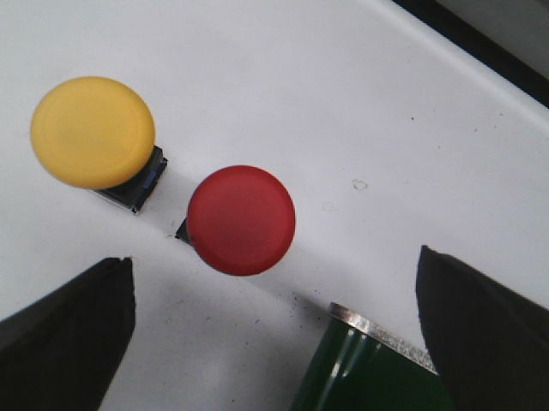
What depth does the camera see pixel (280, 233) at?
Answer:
14.7cm
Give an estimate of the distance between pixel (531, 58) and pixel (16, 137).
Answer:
29.6cm
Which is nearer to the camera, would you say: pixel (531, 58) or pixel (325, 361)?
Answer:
pixel (325, 361)
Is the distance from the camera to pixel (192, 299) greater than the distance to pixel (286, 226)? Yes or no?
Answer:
yes
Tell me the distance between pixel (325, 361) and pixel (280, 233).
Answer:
5.0cm
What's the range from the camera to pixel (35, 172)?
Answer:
20.2cm
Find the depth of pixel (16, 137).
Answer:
20.3cm
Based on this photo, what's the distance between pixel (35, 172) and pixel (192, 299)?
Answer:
9.6cm
